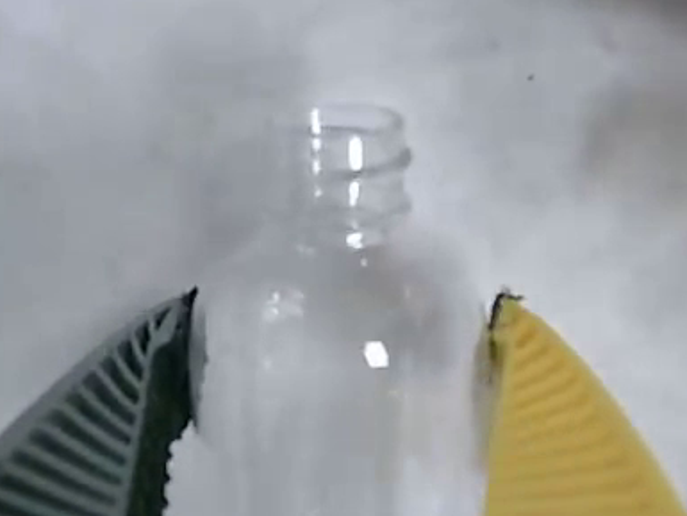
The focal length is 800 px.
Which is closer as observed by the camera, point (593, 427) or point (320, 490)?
point (593, 427)

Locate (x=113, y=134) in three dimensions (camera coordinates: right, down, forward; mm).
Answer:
(-37, -20, 126)

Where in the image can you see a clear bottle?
(341, 386)

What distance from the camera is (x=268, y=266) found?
132mm

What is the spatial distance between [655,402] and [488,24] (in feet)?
0.234

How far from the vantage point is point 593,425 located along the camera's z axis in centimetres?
10.1

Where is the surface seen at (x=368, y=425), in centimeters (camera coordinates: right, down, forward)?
(0.4, 2.8, 13.8)

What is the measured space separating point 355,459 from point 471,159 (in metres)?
0.054

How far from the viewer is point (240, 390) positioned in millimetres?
135

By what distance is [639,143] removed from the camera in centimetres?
12.7

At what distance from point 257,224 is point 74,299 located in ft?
0.115

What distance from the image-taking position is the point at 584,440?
99mm

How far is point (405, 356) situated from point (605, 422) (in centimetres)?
4.0

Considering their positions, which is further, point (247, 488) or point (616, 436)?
point (247, 488)

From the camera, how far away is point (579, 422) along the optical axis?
4.00 inches

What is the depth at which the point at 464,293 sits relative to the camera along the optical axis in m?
0.134

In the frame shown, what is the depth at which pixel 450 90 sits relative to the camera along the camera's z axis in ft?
0.407
